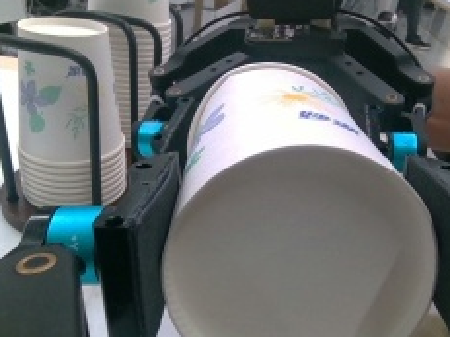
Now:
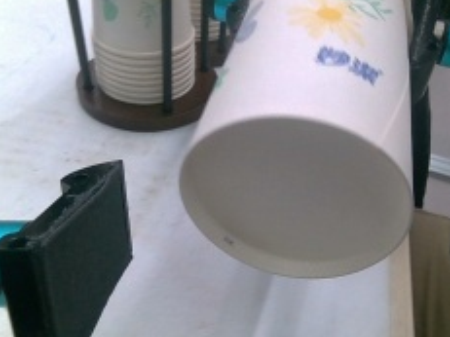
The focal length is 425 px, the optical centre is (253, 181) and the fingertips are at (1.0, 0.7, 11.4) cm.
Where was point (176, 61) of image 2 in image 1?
[105, 168]
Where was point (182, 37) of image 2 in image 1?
[111, 146]
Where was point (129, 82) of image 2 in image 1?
[56, 191]
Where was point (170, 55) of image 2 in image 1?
[99, 163]
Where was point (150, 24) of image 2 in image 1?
[78, 134]
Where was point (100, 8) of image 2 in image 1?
[26, 121]
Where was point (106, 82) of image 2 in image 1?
[31, 192]
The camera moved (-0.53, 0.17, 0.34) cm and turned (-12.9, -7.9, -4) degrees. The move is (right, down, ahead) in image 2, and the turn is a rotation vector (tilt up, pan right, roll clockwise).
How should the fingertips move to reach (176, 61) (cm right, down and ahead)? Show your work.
Same point in image 1: (105, 168)
Lens distortion: small
Without the rotation = (105, 168) rotated by (12.9, 7.9, 4) degrees = (169, 64)
Shift in x = 169 - 176 = -7 px, too small to triangulate
Depth ≈ 28.9 cm
Right of the camera = (x - centre x) * depth / focal length = (176 - 253) * 28.9 / 425 = -5.2 cm
Down from the camera = (y - centre y) * depth / focal length = (61 - 181) * 28.9 / 425 = -8.2 cm
From the fingertips = (right, down, depth) - fingertips = (-5.2, -8.2, 28.9) - (1.0, 0.7, 11.4) = (-6.2, -8.9, 17.5) cm
Would closing now pinch that exact spot? no
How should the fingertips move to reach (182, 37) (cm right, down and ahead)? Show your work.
Same point in image 1: (111, 146)
Lens distortion: small
Without the rotation = (111, 146) rotated by (12.9, 7.9, 4) degrees = (175, 41)
Shift in x = 175 - 182 = -7 px, too small to triangulate
Depth ≈ 28.4 cm
Right of the camera = (x - centre x) * depth / focal length = (182 - 253) * 28.4 / 425 = -4.7 cm
Down from the camera = (y - centre y) * depth / focal length = (37 - 181) * 28.4 / 425 = -9.6 cm
From the fingertips = (right, down, depth) - fingertips = (-4.7, -9.6, 28.4) - (1.0, 0.7, 11.4) = (-5.7, -10.3, 17.0) cm
Would closing now pinch that exact spot? no
